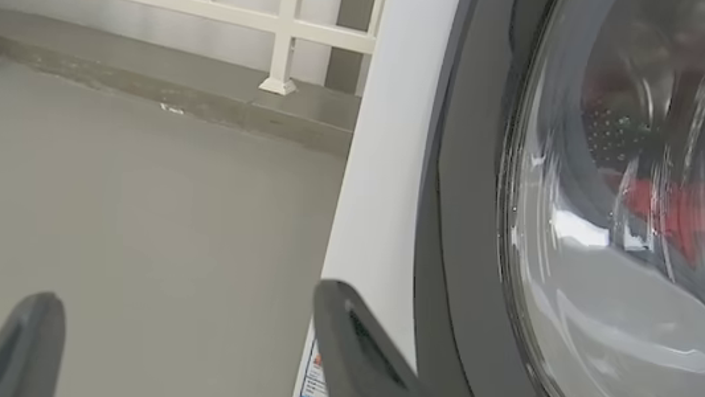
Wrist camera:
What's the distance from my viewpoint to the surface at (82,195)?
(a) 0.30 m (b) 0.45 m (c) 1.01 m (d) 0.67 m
c

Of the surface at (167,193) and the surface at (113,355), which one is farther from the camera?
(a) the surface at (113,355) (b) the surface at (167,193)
b

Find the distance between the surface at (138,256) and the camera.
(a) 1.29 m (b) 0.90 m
b

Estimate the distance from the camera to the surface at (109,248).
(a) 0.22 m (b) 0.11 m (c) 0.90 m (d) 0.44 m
c

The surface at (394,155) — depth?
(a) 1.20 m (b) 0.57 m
b

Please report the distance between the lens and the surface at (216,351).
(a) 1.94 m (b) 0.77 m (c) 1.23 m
b

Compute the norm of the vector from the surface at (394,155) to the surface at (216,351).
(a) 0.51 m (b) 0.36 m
b

